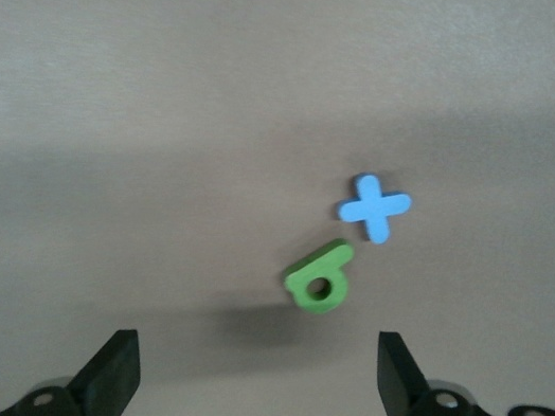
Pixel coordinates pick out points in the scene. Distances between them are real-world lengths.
(1) dist the spot at pixel (361, 258) to the spot at pixel (334, 126)? Use a full sentence.
Solution: A straight line from the spot at pixel (361, 258) to the spot at pixel (334, 126) would be 6.0 centimeters long.
(2) Find the depth of the spot at pixel (539, 259). Use a full sentence.
Solution: Judging by eye, the spot at pixel (539, 259) is 18.5 centimeters from the camera.
(3) Camera-to-spot at pixel (423, 179) range? Use a full sentence.
Solution: The z-distance from the camera to the spot at pixel (423, 179) is 17.6 centimeters.
(4) How far does the camera sit from the spot at pixel (243, 69)? Use a full sentence.
Solution: From where the picture was taken, the spot at pixel (243, 69) is about 16.4 centimeters away.
(5) Please determine how far apart the spot at pixel (400, 23) and the spot at pixel (423, 179) are. Use a full sentence.
Solution: The straight-line distance between the spot at pixel (400, 23) and the spot at pixel (423, 179) is 6.4 centimeters.
